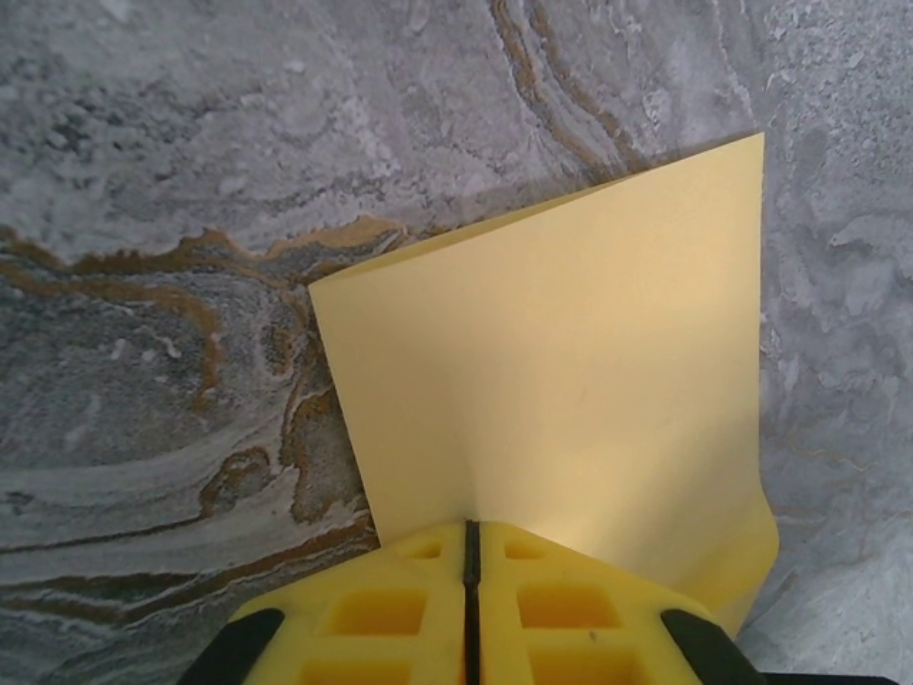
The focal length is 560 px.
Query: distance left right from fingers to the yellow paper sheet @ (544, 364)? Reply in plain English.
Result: Probably 1.2cm to the right.
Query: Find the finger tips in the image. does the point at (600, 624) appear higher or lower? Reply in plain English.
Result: In the image, the point at (600, 624) appears lower than the finger tips.
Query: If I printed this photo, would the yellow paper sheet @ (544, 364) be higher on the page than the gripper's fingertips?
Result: Yes.
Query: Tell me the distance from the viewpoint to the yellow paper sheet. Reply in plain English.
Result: 9.3cm.
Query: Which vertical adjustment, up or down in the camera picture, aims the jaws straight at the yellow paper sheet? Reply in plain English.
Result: It has to go up to point at the yellow paper sheet.
